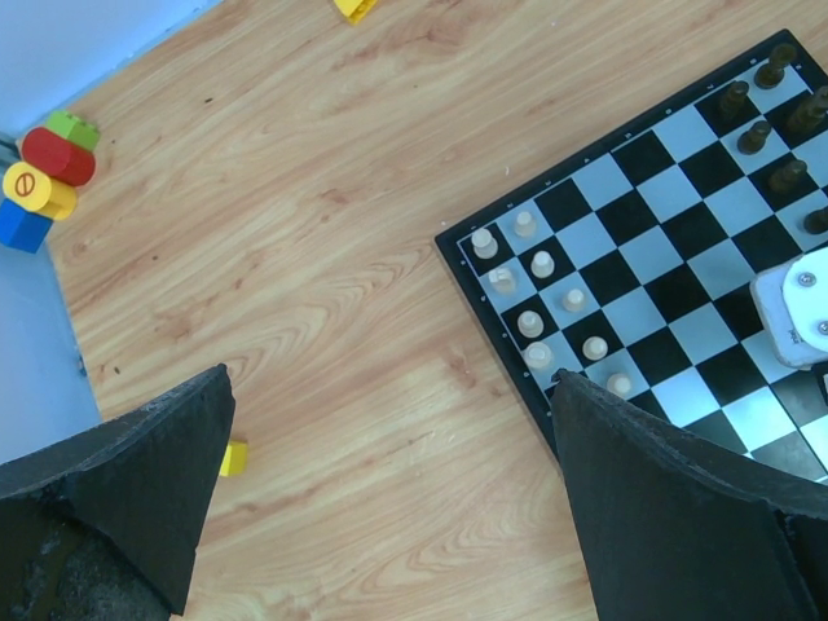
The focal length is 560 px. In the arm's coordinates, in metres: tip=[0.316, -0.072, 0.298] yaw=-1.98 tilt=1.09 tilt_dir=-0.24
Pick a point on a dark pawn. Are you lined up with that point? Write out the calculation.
Dark pawn: at (823, 219)
Where the gripper would land, going straight down: (504, 403)
Error right in the picture ≈ 0.205 m
Error up in the picture ≈ 0.115 m
Picture right, in the arm's axes = (cos(yaw), sin(yaw)) = (cos(-1.98), sin(-1.98)) = (-0.398, -0.917)
Picture up, in the arm's axes = (-sin(yaw), cos(yaw)) = (0.917, -0.398)
Move = error right · picture right + error up · picture up = 0.205 · (-0.398, -0.917) + 0.115 · (0.917, -0.398) = (0.024, -0.234) m
New position = tip + move = (0.316, -0.072) + (0.024, -0.234) = (0.340, -0.306) m
Distance to move = √(0.024² + (-0.234)²) = 0.235 m
Lined up (within 0.02 m)? 0.235 ≥ 0.02, so no
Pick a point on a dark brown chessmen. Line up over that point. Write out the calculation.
Dark brown chessmen: at (769, 74)
Where the gripper would land, going straight down: (504, 403)
Error right in the picture ≈ 0.184 m
Error up in the picture ≈ 0.219 m
Picture right, in the arm's axes = (cos(yaw), sin(yaw)) = (cos(-1.98), sin(-1.98)) = (-0.398, -0.917)
Picture up, in the arm's axes = (-sin(yaw), cos(yaw)) = (0.917, -0.398)
Move = error right · picture right + error up · picture up = 0.184 · (-0.398, -0.917) + 0.219 · (0.917, -0.398) = (0.128, -0.256) m
New position = tip + move = (0.316, -0.072) + (0.128, -0.256) = (0.444, -0.328) m
Distance to move = √(0.128² + (-0.256)²) = 0.286 m
Already lined up (within 0.02 m)? 0.286 ≥ 0.02, so no
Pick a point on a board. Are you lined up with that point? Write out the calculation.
Board: at (666, 223)
Where the gripper would land, going straight down: (504, 403)
Error right in the picture ≈ 0.117 m
Error up in the picture ≈ 0.125 m
Picture right, in the arm's axes = (cos(yaw), sin(yaw)) = (cos(-1.98), sin(-1.98)) = (-0.398, -0.917)
Picture up, in the arm's axes = (-sin(yaw), cos(yaw)) = (0.917, -0.398)
Move = error right · picture right + error up · picture up = 0.117 · (-0.398, -0.917) + 0.125 · (0.917, -0.398) = (0.068, -0.157) m
New position = tip + move = (0.316, -0.072) + (0.068, -0.157) = (0.384, -0.229) m
Distance to move = √(0.068² + (-0.157)²) = 0.171 m
Lined up (within 0.02 m)? 0.171 ≥ 0.02, so no
